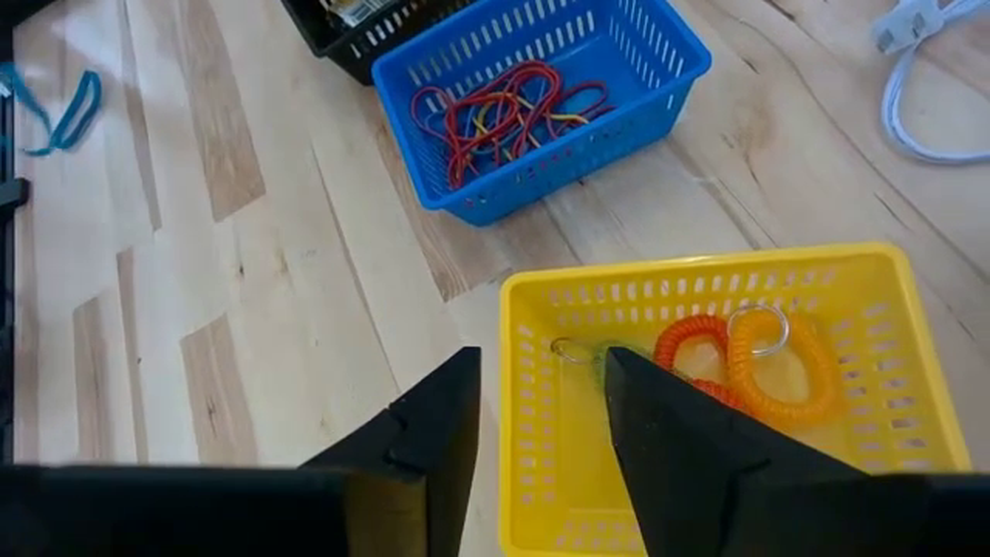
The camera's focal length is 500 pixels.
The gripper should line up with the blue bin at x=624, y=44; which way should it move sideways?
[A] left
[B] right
B
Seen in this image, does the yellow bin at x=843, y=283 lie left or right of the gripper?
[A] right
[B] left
A
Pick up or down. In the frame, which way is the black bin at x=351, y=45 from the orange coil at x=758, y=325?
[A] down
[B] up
B
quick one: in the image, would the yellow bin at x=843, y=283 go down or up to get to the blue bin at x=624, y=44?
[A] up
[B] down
A
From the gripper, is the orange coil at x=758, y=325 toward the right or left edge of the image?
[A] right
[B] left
A
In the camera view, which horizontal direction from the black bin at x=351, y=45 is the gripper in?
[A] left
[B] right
B
